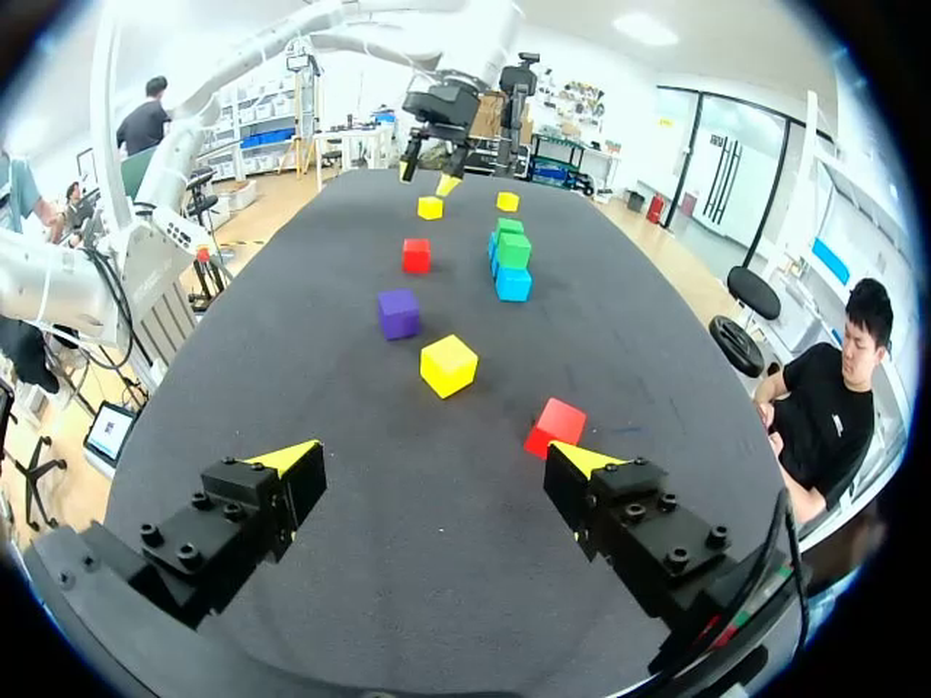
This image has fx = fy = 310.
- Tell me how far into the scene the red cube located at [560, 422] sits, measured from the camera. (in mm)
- Looks like 185 mm.
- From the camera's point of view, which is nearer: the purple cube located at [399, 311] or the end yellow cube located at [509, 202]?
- It's the purple cube.
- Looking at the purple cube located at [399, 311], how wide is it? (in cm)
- 3.2 cm or so.
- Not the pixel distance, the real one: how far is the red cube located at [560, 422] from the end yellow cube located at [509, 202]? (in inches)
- Around 19.0 in.
